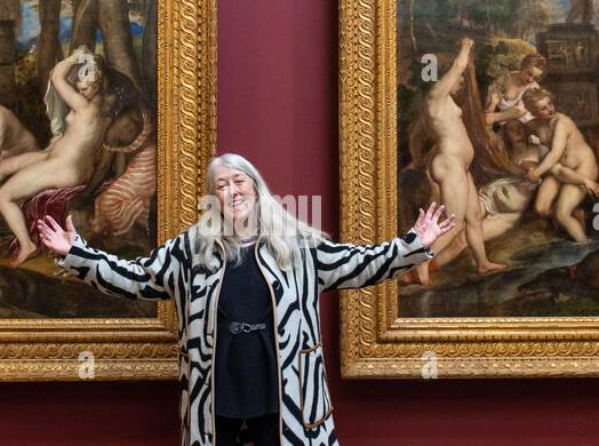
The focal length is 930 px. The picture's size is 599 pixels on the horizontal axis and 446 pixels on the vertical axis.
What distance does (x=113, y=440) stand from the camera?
4236 mm

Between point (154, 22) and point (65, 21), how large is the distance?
406 millimetres

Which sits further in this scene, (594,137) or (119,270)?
(594,137)

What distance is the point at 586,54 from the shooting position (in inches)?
174

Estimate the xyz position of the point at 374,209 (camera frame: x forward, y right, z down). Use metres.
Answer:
(4.26, 0.34, -0.06)

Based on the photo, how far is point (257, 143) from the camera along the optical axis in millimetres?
4341

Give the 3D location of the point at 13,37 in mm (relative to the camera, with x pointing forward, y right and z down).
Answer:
(4219, -1305, -842)

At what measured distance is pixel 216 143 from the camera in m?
4.30

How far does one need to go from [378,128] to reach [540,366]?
52.1 inches

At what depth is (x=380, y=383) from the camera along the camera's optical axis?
4346 mm

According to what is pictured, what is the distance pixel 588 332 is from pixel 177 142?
2.08m

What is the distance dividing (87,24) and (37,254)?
1.07 m

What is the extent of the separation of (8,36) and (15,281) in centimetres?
112

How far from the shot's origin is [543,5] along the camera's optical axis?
4405 mm

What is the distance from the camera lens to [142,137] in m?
4.23

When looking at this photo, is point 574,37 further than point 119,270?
Yes

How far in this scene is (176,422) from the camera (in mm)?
4264

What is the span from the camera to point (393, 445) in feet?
14.2

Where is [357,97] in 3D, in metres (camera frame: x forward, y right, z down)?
(4.27, 0.26, -0.56)

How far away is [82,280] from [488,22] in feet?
7.18
